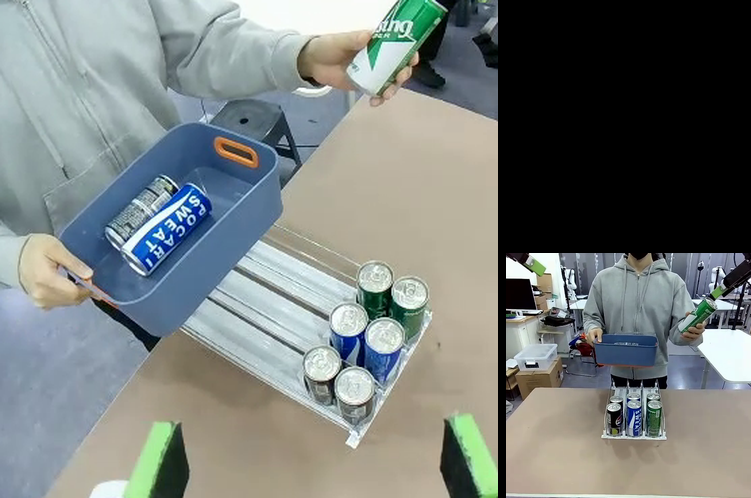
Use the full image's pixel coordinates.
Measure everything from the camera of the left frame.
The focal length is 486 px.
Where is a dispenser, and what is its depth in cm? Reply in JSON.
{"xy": [266, 288], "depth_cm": 83.7}
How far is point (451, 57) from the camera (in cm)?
264.4
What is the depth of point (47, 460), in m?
1.552
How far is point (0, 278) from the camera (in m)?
0.536
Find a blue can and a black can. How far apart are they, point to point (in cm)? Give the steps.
Blue can: pixel (166, 228), depth: about 61.9 cm
Black can: pixel (141, 209), depth: about 63.8 cm
Difference in the image plane: about 5.3 cm
Depth difference = 63.8 - 61.9 = 1.9 cm
Straight-line distance = sqrt(difference in the image plane^2 + depth difference^2) = sqrt(5.3^2 + 1.9^2) = 5.6 cm
